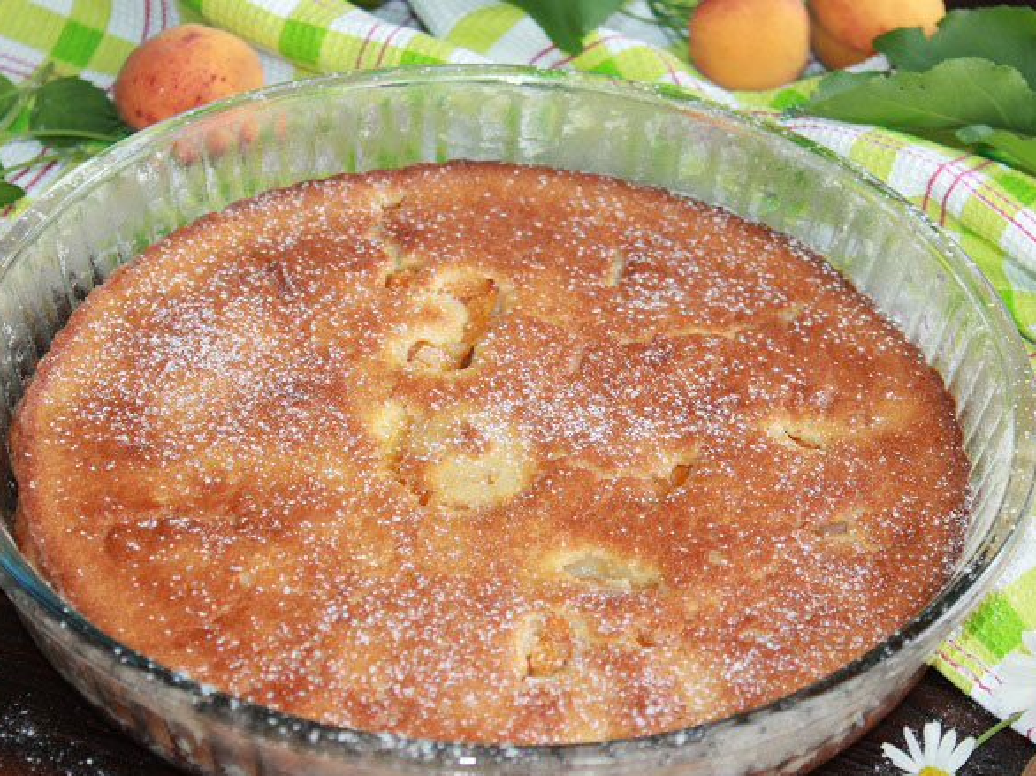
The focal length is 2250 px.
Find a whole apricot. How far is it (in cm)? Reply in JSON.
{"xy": [182, 73], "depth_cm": 68.5}
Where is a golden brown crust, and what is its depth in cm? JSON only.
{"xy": [492, 460], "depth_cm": 56.9}
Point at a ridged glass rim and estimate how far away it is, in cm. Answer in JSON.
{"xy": [418, 746], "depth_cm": 47.7}
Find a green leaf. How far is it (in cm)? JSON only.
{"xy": [957, 103], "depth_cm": 67.6}
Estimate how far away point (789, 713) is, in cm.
49.0
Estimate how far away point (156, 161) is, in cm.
64.3
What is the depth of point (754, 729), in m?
0.487
